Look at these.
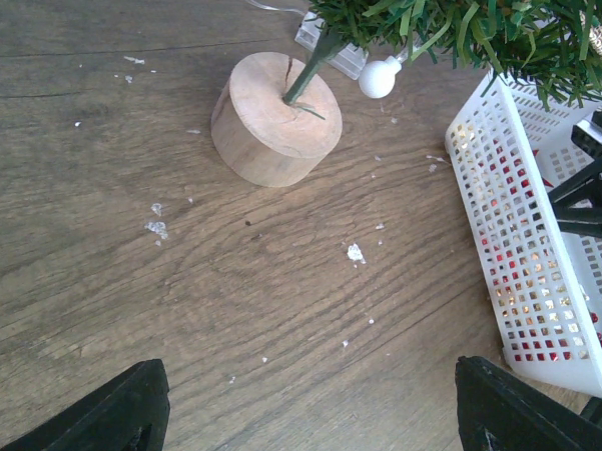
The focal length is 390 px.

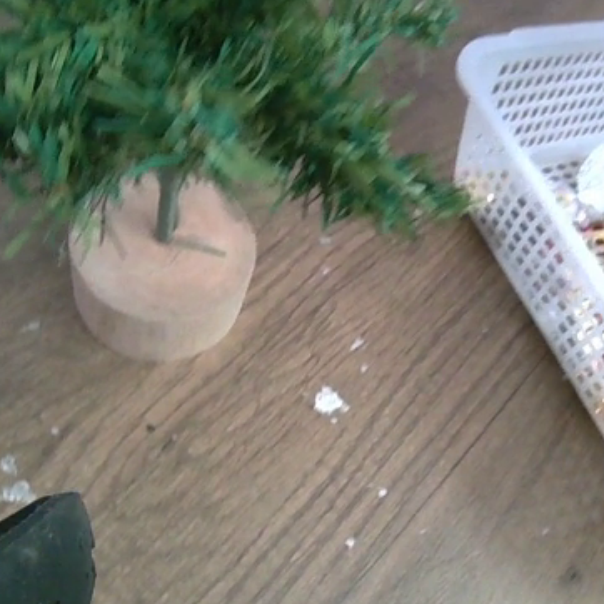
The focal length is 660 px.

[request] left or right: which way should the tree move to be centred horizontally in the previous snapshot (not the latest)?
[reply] Left.
